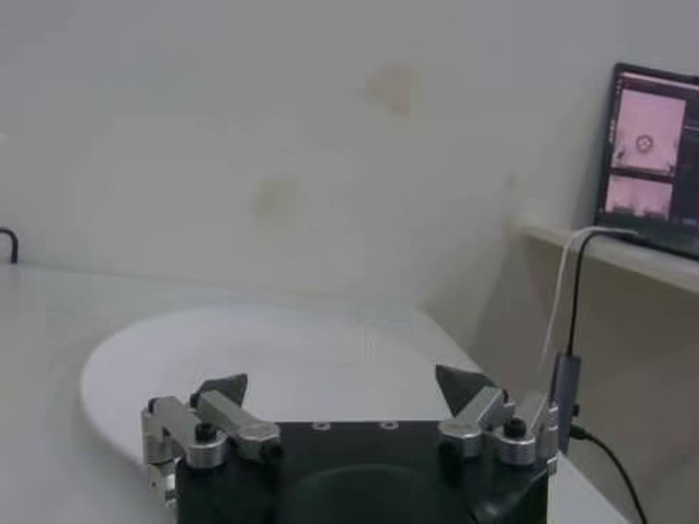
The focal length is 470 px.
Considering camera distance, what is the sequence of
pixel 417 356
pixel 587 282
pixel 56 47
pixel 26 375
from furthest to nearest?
pixel 587 282
pixel 56 47
pixel 417 356
pixel 26 375

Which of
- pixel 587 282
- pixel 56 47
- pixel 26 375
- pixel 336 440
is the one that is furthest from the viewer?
pixel 587 282

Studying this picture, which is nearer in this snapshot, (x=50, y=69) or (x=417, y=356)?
(x=417, y=356)

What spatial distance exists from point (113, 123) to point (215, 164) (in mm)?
149

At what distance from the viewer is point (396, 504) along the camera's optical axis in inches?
4.87

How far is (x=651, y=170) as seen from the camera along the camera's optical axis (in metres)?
0.771

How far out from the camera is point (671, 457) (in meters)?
0.823

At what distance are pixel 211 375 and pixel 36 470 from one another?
0.160 meters

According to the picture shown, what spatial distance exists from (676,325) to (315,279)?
0.580 meters

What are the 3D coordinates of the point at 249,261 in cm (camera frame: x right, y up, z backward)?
(-15.1, 0.1, -70.1)

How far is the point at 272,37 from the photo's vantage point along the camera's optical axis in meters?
0.647

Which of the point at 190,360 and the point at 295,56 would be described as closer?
the point at 190,360

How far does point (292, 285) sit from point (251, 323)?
20.9 cm

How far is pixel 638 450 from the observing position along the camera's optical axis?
0.814 metres

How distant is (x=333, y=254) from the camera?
723 millimetres

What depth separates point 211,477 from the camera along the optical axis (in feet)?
0.446

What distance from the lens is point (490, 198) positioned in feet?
2.466

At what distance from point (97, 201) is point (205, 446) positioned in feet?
2.009

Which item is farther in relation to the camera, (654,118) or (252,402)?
(654,118)

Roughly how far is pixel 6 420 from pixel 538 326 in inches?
29.66

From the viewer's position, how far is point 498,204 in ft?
2.481

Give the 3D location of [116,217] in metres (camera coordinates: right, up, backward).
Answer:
(-0.336, 0.064, -0.654)

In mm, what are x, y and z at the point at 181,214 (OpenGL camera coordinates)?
(-245, 69, -669)
